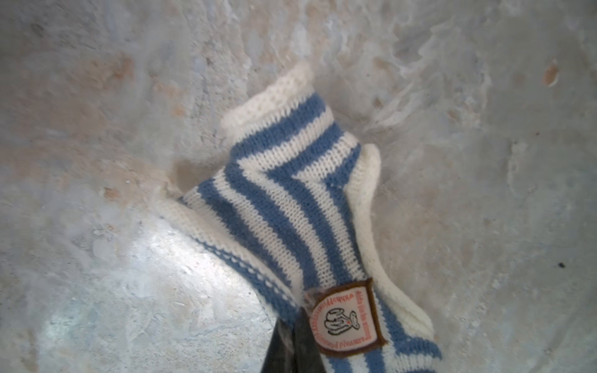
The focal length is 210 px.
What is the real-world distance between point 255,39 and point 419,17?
8.1 centimetres

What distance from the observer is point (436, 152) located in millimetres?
112

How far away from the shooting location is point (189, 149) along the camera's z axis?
0.374 feet

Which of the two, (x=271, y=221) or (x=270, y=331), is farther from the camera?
(x=270, y=331)

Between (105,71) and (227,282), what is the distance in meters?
0.124

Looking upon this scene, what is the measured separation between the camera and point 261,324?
12.8 cm

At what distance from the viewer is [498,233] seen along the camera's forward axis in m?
0.117

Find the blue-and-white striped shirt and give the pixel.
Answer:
[291,193]

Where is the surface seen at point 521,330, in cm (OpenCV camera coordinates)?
(14.1, 7.2, 12.6)

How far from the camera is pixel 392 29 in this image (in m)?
0.104

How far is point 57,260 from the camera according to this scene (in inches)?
4.91

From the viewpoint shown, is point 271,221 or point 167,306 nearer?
point 271,221

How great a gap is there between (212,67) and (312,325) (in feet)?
0.424

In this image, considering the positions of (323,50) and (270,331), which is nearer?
(323,50)

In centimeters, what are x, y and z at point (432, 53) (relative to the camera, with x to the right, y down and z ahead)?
(7.2, -6.9, 10.5)

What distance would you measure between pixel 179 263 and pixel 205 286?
0.019 m

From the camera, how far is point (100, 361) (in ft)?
0.441

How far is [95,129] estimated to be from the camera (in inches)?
4.46

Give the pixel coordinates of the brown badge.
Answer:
(344, 319)
